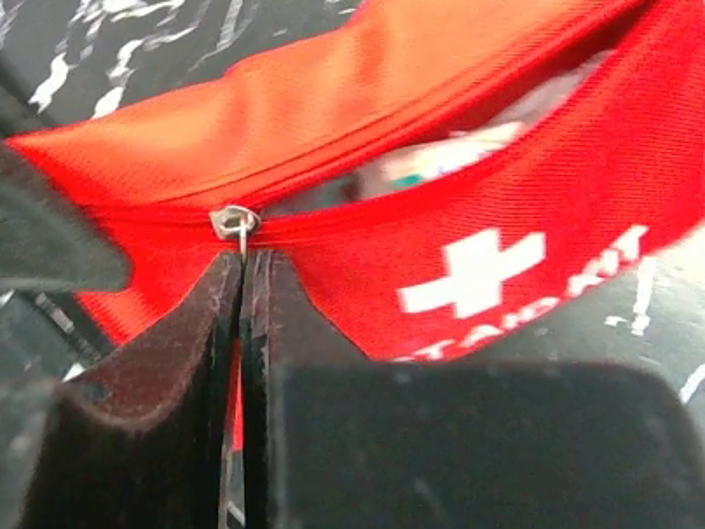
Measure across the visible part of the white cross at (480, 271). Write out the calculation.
True size ≈ 3.7 cm
Edges: (400, 304), (545, 246)
Size in pixels = √((545 − 400)² + (304 − 246)²) = 156 px
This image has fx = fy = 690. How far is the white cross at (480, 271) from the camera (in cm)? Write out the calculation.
Distance from the camera = focal length × true size ÷ size in pixels = 690 × 3.7 ÷ 156 = 16.4 cm
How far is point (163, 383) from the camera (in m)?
0.08
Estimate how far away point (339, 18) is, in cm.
28.0
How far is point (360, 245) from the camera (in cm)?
15.0
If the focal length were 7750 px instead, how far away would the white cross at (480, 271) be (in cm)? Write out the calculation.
Distance from the camera = focal length × true size ÷ size in pixels = 7750 × 3.7 ÷ 156 = 183.8 cm
